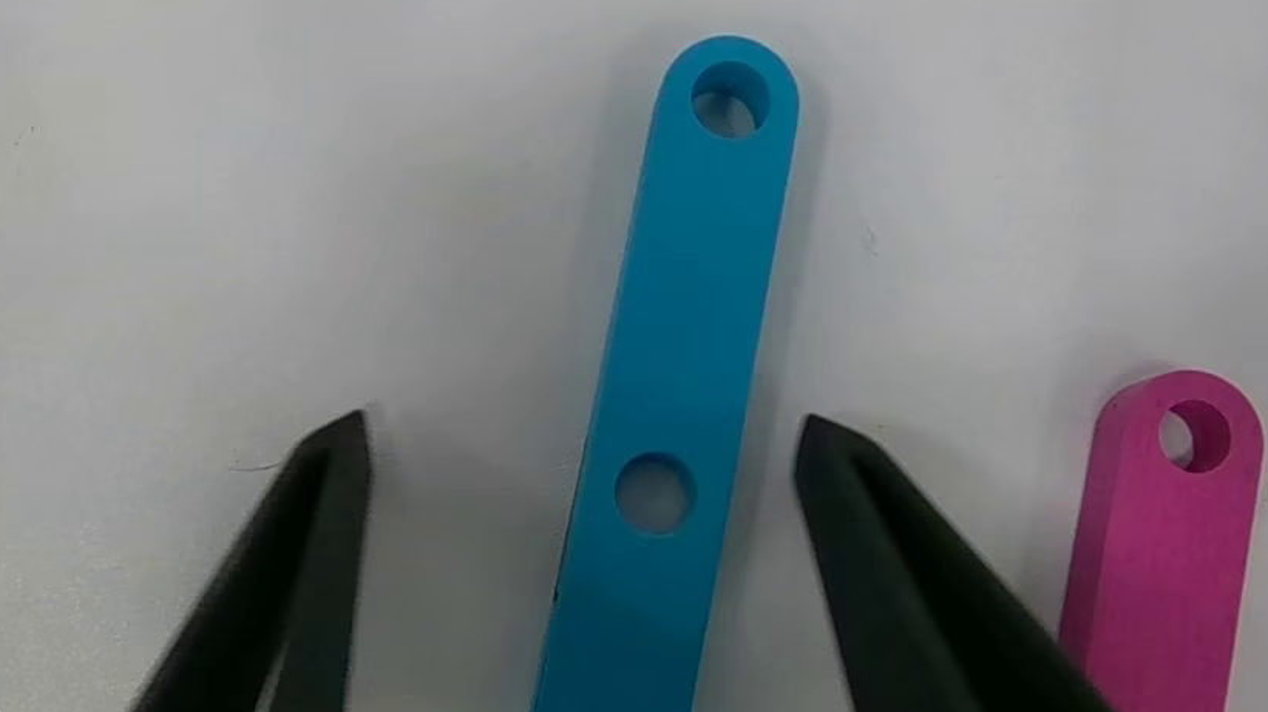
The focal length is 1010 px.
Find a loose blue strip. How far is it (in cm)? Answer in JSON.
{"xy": [655, 516], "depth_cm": 12.0}
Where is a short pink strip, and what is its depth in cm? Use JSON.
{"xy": [1157, 578], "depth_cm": 11.5}
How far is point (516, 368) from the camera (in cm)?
12.2
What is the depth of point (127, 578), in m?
0.119
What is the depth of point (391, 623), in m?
0.119
